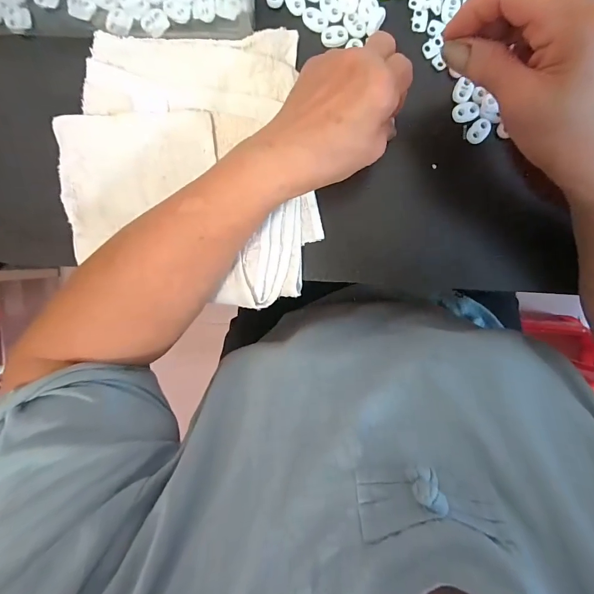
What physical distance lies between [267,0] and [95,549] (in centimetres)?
38.3

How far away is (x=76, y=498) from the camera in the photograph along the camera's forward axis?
201 millimetres

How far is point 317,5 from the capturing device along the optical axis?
0.28 metres

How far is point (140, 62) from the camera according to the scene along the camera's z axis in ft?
0.92

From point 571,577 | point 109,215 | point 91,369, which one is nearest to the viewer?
point 571,577

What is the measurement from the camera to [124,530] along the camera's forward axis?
194 millimetres

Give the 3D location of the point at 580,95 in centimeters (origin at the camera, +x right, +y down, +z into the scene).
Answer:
(14.2, -10.2, 15.6)

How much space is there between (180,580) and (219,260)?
17.5 cm

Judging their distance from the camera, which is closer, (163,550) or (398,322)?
(163,550)

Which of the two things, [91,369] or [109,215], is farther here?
[109,215]

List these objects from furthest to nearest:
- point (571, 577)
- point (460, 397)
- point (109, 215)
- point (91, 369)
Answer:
1. point (109, 215)
2. point (91, 369)
3. point (460, 397)
4. point (571, 577)

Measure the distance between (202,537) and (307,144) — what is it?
22.3 cm

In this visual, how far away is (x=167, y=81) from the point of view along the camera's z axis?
0.28 m

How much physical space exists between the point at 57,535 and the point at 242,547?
8.8 cm

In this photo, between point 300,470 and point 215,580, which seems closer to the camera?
point 215,580

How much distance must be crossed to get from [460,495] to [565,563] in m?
0.05

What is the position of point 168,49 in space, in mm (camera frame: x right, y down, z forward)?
(-100, -198, 279)

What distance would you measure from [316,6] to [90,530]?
38.3cm

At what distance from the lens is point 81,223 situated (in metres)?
0.30

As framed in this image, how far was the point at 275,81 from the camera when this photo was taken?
0.28 meters

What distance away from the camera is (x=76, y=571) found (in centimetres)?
17.8

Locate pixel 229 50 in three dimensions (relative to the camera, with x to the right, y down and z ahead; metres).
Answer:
(-0.052, -0.196, 0.274)

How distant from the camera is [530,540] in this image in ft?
0.53
